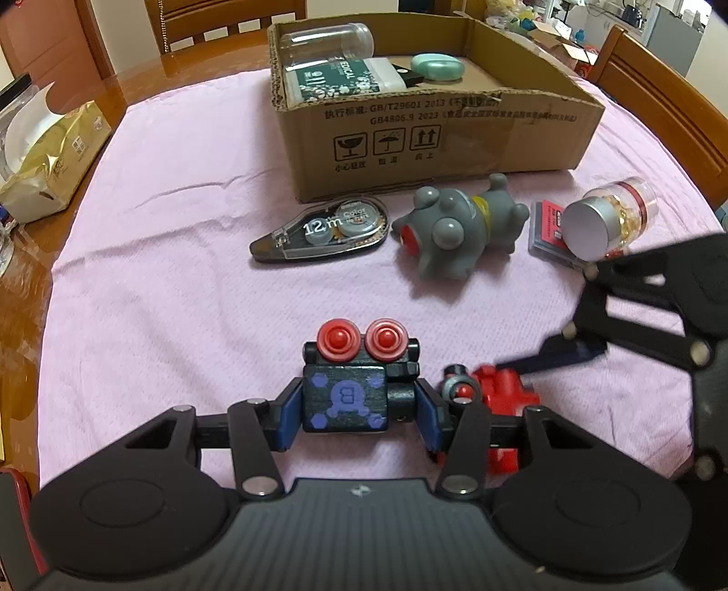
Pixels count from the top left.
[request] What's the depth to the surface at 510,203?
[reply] ~17.7 cm
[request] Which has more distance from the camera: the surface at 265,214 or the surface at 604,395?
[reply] the surface at 265,214
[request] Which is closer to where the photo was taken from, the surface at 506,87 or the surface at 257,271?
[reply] the surface at 257,271
